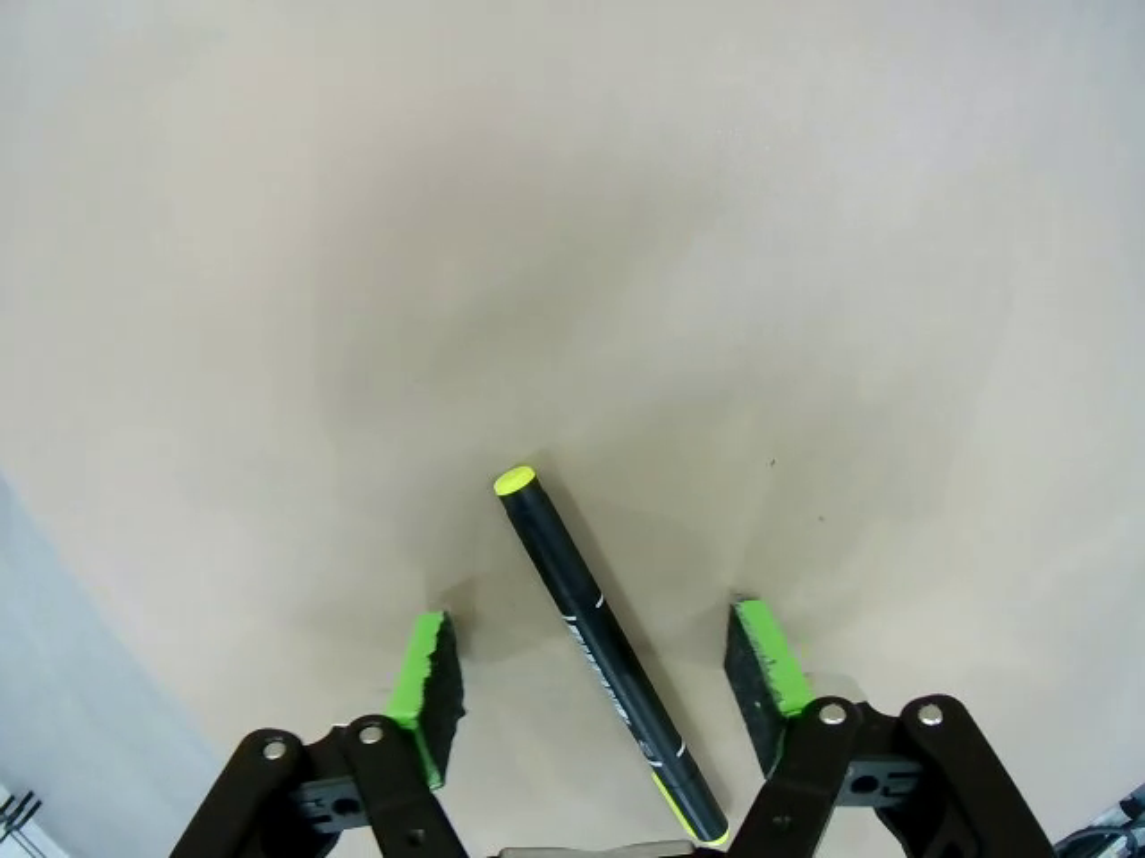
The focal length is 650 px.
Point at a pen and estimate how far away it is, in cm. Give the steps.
Location: (593, 653)
Endpoints: (594, 669), (632, 648)
Apparent size = √((632 − 594)² + (669 − 648)²) = 43 px
Actual size ≈ 1.0 cm
Distance from the camera = focal length × actual size / apparent size = 650 × 1.0 / 43 = 15.1 cm
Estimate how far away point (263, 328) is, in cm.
13.3
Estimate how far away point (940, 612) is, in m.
0.143
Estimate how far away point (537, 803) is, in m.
0.175
